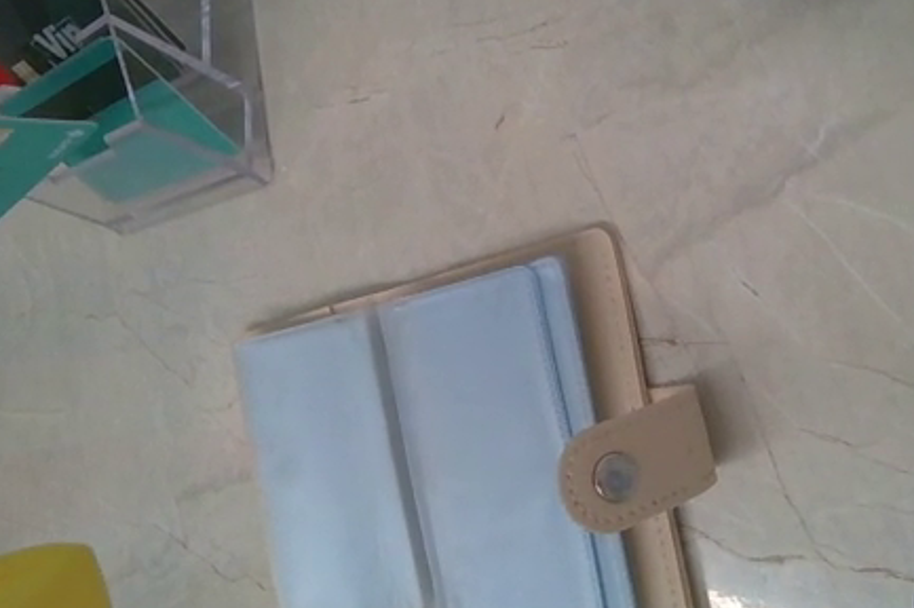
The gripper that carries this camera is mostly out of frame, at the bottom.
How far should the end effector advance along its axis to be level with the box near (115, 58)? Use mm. 197
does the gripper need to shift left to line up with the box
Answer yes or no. Yes.
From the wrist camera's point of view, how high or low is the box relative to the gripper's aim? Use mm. up by 17
